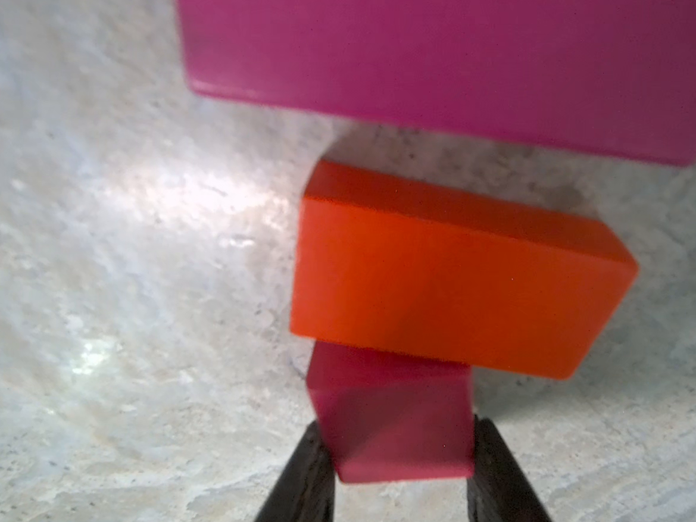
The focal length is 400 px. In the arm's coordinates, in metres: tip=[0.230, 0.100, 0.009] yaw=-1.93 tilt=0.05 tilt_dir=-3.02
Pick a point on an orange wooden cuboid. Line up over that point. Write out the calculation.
Orange wooden cuboid: pixel (451, 287)
Where the gripper would land: (395, 438)
Error right in the picture ≈ 0.009 m
Error up in the picture ≈ 0.053 m
Picture right, in the arm's axes = (cos(yaw), sin(yaw)) = (cos(-1.93), sin(-1.93)) = (-0.352, -0.936)
Picture up, in the arm's axes = (-sin(yaw), cos(yaw)) = (0.936, -0.352)
Move = error right × picture right + error up × picture up = 0.009 × (-0.352, -0.936) + 0.053 × (0.936, -0.352) = (0.046, -0.027) m
Target = tip + move = (0.230, 0.100) + (0.046, -0.027) = (0.276, 0.073) m
Length of the move = √(0.046² + (-0.027)²) = 0.053 m
Lined up before the move (within 0.02 m)? 0.053 ≥ 0.02, so no
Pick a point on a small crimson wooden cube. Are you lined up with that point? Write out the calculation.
Small crimson wooden cube: pixel (388, 416)
Where the gripper would land: (395, 438)
Error right in the picture ≈ -0.002 m
Error up in the picture ≈ 0.025 m
Picture right, in the arm's axes = (cos(yaw), sin(yaw)) = (cos(-1.93), sin(-1.93)) = (-0.352, -0.936)
Picture up, in the arm's axes = (-sin(yaw), cos(yaw)) = (0.936, -0.352)
Move = error right × picture right + error up × picture up = -0.002 × (-0.352, -0.936) + 0.025 × (0.936, -0.352) = (0.024, -0.007) m
Target = tip + move = (0.230, 0.100) + (0.024, -0.007) = (0.254, 0.093) m
Length of the move = √(0.024² + (-0.007)²) = 0.025 m
Lined up (within 0.02 m)? 0.025 ≥ 0.02, so no
